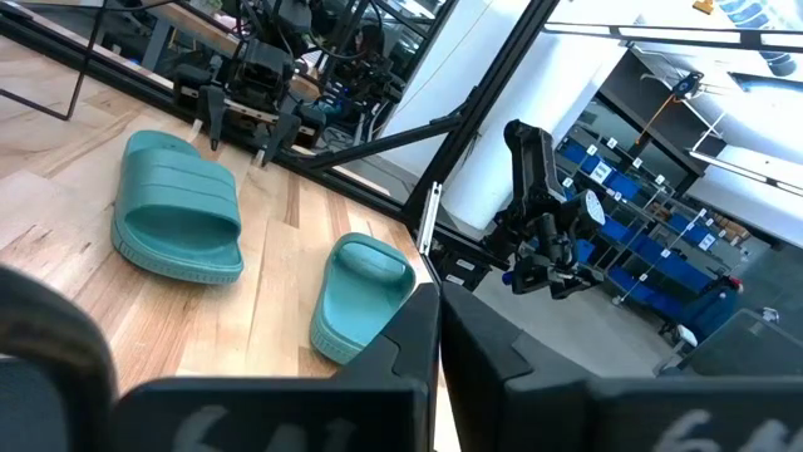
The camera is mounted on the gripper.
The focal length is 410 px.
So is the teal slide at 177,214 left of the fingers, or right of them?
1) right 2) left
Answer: 2
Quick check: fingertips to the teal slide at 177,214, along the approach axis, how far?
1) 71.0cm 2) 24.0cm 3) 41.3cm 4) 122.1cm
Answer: 2
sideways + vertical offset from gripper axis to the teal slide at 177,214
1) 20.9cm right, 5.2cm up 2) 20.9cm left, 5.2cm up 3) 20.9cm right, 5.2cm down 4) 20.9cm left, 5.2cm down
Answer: 4
